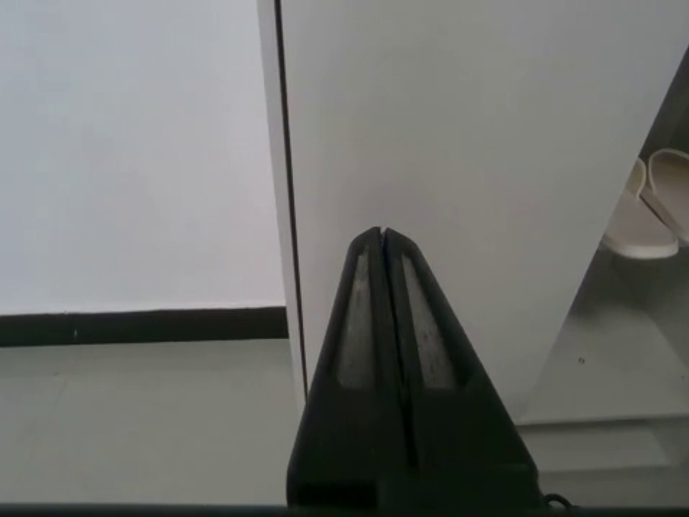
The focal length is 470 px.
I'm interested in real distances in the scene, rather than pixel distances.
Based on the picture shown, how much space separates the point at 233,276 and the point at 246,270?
0.02 metres

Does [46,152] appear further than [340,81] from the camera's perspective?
Yes

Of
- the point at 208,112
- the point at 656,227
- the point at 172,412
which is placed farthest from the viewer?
the point at 172,412

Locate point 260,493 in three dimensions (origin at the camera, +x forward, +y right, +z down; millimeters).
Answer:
(579, -104, 290)

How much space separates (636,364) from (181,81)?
2.052 feet

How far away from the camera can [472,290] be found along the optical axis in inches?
14.41

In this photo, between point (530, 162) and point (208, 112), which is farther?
point (208, 112)

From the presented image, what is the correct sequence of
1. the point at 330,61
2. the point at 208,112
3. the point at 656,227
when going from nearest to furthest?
the point at 330,61
the point at 656,227
the point at 208,112

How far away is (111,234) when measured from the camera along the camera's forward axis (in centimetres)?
63.4

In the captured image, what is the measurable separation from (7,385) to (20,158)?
0.35 metres

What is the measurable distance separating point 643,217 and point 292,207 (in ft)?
1.13

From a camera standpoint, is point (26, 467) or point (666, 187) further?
point (26, 467)

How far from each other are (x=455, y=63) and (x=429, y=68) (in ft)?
0.05

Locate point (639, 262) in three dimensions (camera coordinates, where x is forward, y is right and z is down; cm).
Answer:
(65.1, 40.7, 0.5)

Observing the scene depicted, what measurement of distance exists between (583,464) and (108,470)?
2.014ft

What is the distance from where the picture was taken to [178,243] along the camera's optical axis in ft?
2.12

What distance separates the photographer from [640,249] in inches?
15.85

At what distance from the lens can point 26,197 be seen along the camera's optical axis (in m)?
0.59

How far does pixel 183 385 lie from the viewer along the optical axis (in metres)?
0.70

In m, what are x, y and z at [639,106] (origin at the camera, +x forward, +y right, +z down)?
(0.281, 0.175, -0.090)

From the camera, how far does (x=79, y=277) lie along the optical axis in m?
0.68

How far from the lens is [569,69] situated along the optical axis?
263 millimetres

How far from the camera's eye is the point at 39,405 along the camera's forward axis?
0.67m
